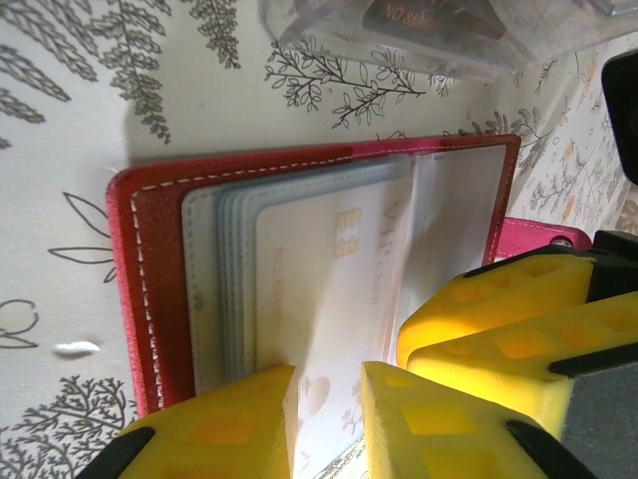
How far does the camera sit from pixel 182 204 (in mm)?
66

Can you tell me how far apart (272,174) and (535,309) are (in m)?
0.09

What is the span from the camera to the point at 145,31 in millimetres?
61

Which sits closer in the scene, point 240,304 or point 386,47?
point 240,304

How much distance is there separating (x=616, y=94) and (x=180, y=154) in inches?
5.56

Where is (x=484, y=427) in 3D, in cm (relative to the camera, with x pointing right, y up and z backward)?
(2.6, -3.0, -6.2)

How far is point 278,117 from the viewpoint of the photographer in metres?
0.08

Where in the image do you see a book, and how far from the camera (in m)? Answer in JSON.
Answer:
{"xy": [150, 298], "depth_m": 0.068}

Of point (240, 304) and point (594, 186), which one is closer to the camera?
point (240, 304)

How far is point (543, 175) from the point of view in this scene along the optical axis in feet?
0.76

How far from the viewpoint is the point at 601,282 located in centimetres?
11.7

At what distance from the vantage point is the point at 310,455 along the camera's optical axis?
0.12m

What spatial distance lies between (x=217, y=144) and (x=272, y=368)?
0.05 metres

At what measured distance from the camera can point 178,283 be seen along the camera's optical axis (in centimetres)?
7.0

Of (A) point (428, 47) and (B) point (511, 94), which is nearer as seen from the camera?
(A) point (428, 47)

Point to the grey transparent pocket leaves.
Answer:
[225,288]

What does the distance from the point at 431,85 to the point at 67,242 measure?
0.11 metres

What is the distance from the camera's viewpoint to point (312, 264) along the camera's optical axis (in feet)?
0.29

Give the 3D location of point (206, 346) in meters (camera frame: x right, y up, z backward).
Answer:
(-0.023, -0.021, -0.078)
